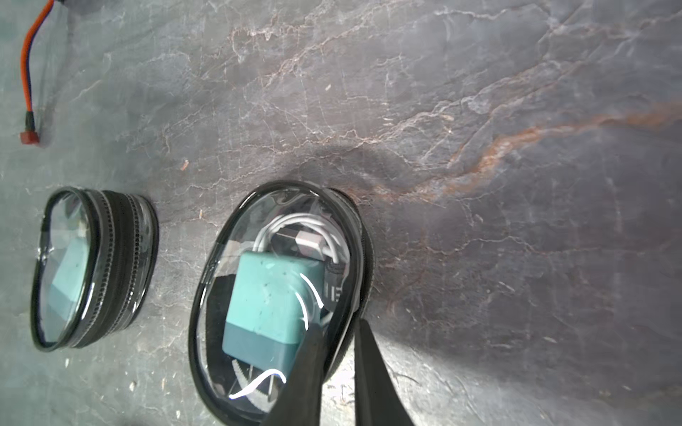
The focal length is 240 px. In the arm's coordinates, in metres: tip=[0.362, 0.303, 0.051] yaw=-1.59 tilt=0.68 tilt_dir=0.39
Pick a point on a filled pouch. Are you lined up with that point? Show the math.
Filled pouch: pixel (291, 202)
Going straight down, the gripper lands at: (336, 342)
Gap right in the image ~ -0.023 m
Gap up in the image ~ 0.054 m
Image right, in the arm's axes = (cos(yaw), sin(yaw)) = (cos(-1.59), sin(-1.59)) = (-0.019, -1.000)
Image up, in the arm's axes = (-sin(yaw), cos(yaw)) = (1.000, -0.019)
Move = gap right * image right + gap up * image up = -0.023 * (-0.019, -1.000) + 0.054 * (1.000, -0.019) = (0.054, 0.022) m
Target = tip + move = (0.362, 0.303) + (0.054, 0.022) = (0.416, 0.325) m
Distance to move = sqrt(0.054**2 + 0.022**2) = 0.058 m
Lined up (within 0.02 m)? 0.058 >= 0.02, so no
